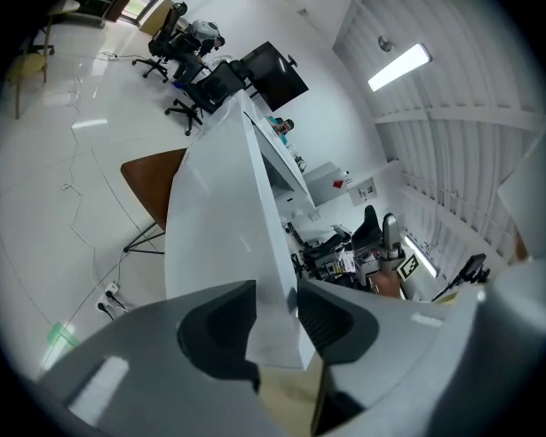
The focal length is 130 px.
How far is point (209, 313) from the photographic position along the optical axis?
0.047 metres

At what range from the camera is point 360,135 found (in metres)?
2.046

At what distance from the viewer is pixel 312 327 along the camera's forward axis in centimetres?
7.2

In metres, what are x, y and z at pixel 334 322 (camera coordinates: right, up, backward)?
(0.030, -0.052, -0.053)

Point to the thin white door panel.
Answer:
(228, 207)

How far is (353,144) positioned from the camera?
2160mm

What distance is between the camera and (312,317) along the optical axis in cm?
7.1

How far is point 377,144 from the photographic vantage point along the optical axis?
2048mm

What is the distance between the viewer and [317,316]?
66 millimetres

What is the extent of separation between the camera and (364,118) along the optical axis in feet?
6.072
